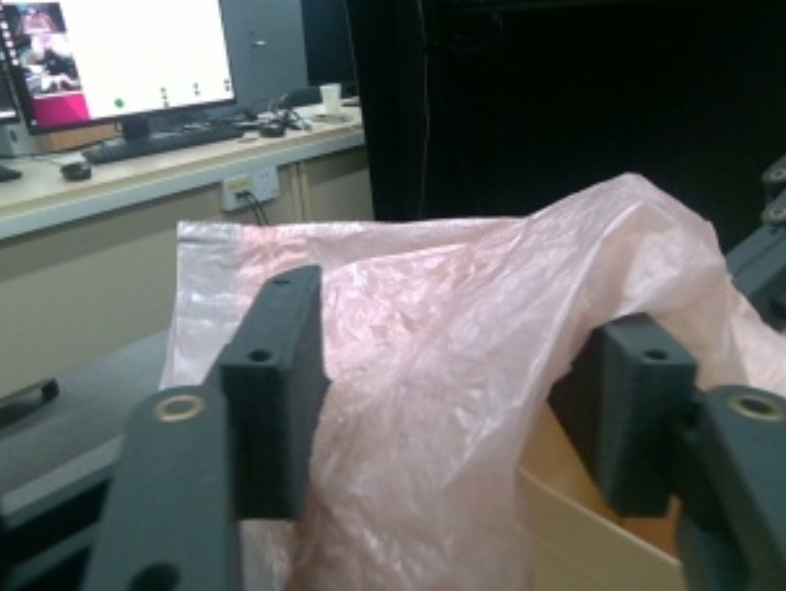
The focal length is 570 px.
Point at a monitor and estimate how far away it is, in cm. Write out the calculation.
Pixel: (115, 48)
Opposite edges: (10, 64), (228, 60)
Size in the image = sqrt((228 - 10)^2 + (64 - 60)^2) = 218 px
Actual size: about 59.7 cm
Depth = focal length * actual size / size in the image = 570 * 59.7 / 218 = 156.1 cm
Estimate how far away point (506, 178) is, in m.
1.552
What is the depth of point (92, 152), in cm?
151.8
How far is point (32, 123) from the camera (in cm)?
146.8
